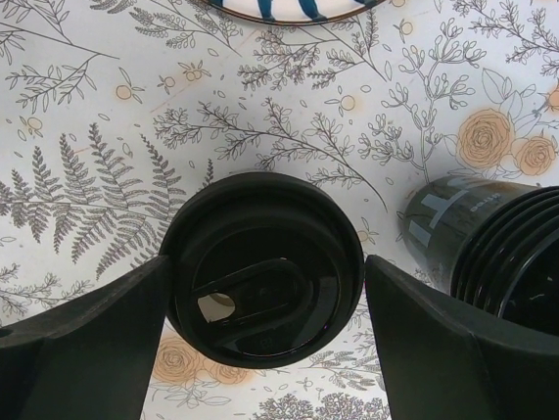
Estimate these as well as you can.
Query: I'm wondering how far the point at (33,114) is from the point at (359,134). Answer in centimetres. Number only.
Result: 19.7
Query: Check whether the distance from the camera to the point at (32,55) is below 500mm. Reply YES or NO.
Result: YES.
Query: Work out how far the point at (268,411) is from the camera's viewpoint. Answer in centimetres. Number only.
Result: 30.2
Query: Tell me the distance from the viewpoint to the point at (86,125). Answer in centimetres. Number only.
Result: 22.7
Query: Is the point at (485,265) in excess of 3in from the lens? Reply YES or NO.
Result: YES.
